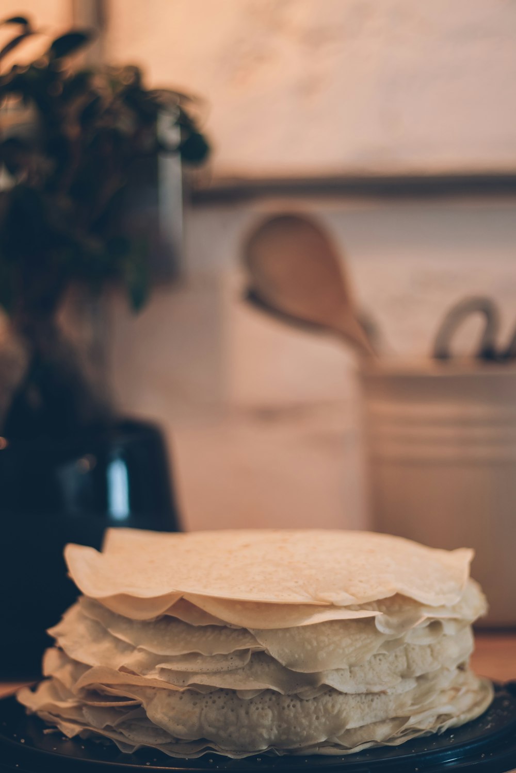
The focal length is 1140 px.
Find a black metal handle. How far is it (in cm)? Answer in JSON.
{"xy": [458, 320], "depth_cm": 75.7}
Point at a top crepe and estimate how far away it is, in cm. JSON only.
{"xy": [269, 566], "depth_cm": 52.6}
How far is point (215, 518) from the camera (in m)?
0.919
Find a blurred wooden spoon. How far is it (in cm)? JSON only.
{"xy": [302, 279], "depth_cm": 80.2}
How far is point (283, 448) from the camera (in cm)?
91.6
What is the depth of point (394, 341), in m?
0.907
